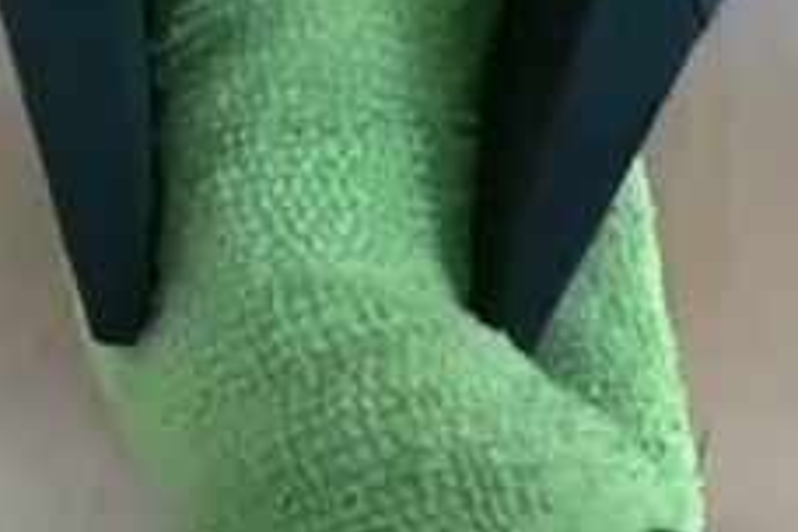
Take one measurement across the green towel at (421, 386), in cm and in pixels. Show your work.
Actual size ≈ 5.5 cm
Endpoints: (116, 406), (678, 370)
Apparent size = √((678 − 116)² + (406 − 370)²) = 563 px
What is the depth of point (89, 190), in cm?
10.2
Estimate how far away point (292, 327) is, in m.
0.10
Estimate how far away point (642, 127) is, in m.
0.10
